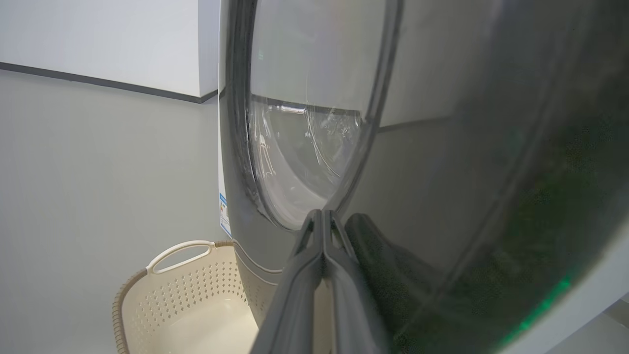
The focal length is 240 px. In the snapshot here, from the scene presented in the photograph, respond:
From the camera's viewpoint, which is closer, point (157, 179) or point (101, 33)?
point (157, 179)

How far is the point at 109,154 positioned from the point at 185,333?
28.23 inches

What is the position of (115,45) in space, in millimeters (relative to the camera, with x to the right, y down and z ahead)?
(-1087, -709, 1270)

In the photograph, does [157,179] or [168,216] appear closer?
[168,216]

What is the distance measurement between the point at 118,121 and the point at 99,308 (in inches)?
35.58

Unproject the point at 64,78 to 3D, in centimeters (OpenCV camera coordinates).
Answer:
(-148.4, -57.3, 135.6)

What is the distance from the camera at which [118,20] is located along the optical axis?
1.211 m

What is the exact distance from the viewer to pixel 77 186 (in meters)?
0.660

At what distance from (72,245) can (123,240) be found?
9.7cm

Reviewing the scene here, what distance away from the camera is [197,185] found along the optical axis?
0.748m

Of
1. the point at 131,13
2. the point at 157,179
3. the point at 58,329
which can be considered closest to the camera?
the point at 58,329

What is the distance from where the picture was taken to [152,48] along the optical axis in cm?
124.4

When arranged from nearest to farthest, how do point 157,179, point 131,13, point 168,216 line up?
1. point 168,216
2. point 157,179
3. point 131,13

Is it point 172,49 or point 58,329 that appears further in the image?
point 172,49

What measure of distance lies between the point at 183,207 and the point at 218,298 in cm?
30.5

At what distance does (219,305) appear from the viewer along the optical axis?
459mm

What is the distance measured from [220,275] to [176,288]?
0.074m

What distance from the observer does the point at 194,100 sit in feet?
4.480

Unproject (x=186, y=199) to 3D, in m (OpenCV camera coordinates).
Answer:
(-0.366, 0.068, 0.691)

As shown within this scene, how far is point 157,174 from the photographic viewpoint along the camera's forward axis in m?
0.756

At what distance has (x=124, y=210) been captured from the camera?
0.616m

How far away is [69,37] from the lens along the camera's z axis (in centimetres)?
127.0

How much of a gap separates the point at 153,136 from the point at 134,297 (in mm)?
795
